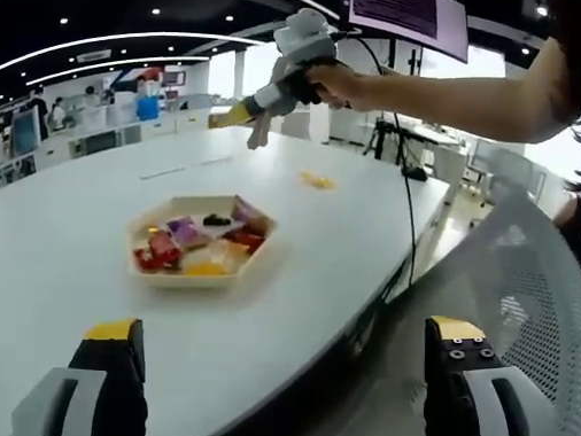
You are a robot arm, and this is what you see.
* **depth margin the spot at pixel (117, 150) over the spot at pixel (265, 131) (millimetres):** 513
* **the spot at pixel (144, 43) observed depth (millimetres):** 4210
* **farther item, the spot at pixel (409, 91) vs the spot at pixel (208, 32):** spot at pixel (208, 32)
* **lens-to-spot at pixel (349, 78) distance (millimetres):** 254
